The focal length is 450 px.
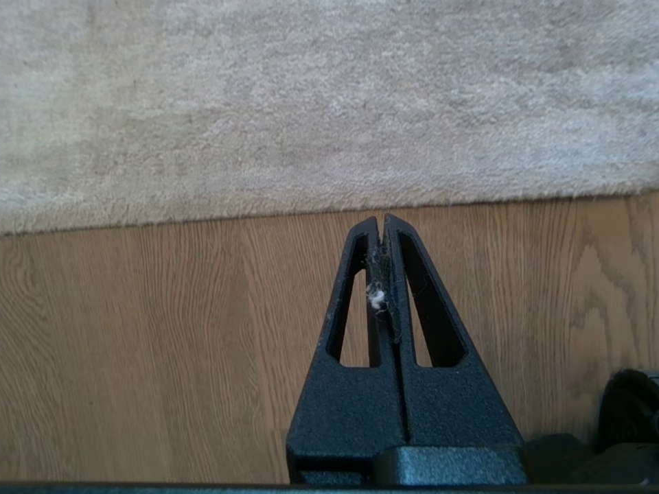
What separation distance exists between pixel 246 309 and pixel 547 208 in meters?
0.368

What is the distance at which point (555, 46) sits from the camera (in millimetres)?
446

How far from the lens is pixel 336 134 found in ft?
1.570

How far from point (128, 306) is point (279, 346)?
19.3 cm

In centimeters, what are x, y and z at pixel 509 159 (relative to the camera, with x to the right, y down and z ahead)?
(19.2, -9.3, 46.8)

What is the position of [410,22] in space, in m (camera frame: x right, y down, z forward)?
(0.082, -0.228, 0.451)

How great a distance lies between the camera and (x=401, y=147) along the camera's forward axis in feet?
1.566

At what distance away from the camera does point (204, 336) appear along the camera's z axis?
55.0cm

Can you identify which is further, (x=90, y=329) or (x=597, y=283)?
(x=90, y=329)

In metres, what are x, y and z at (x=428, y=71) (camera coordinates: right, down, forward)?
(0.102, -0.182, 0.459)

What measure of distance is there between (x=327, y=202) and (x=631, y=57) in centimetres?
34.7

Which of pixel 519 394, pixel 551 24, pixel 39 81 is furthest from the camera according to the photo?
pixel 519 394

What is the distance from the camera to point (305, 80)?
18.47 inches

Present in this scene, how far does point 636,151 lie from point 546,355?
25.0cm

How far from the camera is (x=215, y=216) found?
508 millimetres

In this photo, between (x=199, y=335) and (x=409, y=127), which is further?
(x=199, y=335)

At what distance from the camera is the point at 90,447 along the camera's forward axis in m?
0.596

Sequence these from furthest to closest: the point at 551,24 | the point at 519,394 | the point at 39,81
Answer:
the point at 519,394 → the point at 39,81 → the point at 551,24

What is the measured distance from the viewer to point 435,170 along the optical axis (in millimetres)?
479

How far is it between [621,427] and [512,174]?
30.8 centimetres

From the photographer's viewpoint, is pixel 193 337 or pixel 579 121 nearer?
pixel 579 121

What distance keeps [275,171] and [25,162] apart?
0.285 meters

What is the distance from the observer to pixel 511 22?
445mm
